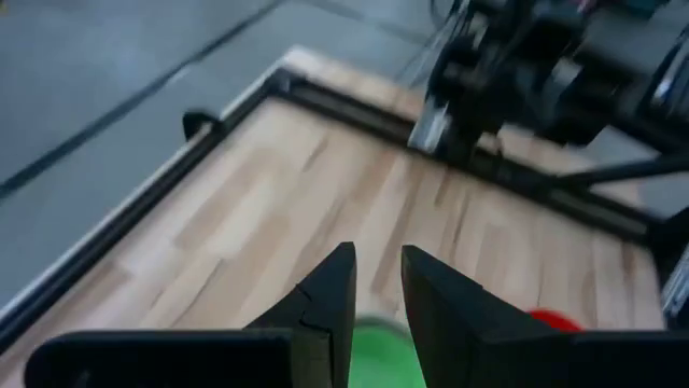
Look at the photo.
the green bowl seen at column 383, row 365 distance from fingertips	13.5 inches
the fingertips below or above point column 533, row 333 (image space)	above
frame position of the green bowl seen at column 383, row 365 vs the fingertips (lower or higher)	lower
